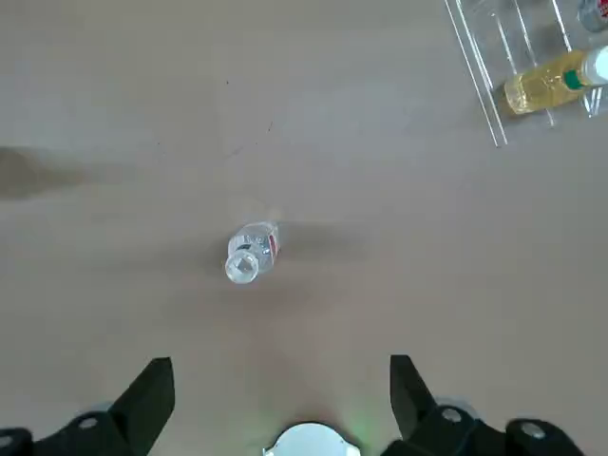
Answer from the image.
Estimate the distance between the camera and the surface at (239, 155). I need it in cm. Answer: 62.2
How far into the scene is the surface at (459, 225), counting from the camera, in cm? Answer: 62.6
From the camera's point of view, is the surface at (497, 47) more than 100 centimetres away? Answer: No
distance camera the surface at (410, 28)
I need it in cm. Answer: 57.6
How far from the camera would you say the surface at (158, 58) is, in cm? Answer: 59.9
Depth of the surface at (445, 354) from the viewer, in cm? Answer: 66.8
